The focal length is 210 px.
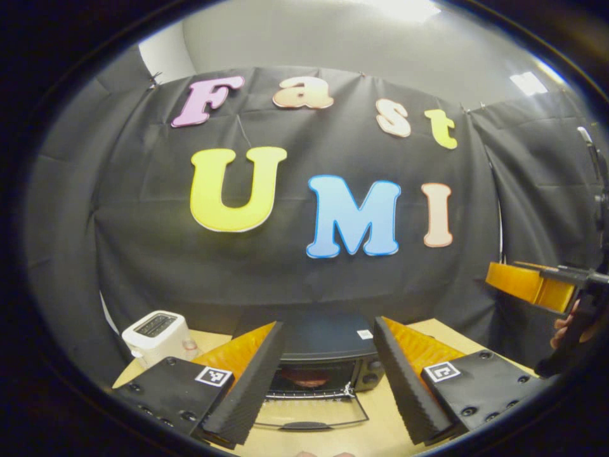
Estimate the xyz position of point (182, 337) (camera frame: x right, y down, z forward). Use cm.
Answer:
(-38.0, 36.4, 44.7)

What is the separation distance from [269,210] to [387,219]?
43.8cm

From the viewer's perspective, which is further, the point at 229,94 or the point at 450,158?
the point at 450,158

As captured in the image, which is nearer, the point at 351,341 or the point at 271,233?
the point at 351,341

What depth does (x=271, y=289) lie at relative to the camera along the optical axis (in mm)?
672

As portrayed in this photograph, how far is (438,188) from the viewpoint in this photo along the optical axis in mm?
742

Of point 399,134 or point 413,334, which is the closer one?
point 413,334

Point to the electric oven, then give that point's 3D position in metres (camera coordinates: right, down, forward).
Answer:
(323,356), at (0.031, 0.287, 0.327)

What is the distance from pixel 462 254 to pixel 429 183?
42.9 centimetres

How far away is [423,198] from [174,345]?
1.075 meters

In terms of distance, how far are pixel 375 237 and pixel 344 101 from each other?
0.663m

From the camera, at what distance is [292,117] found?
678mm

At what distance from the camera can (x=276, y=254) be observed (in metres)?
0.677

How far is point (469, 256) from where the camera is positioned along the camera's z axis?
0.738 m

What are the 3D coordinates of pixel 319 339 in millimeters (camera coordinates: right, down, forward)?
(29, 286, 396)

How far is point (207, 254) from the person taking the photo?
2.114 ft

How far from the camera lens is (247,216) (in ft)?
2.149

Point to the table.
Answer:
[386, 416]

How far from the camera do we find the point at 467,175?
742 mm
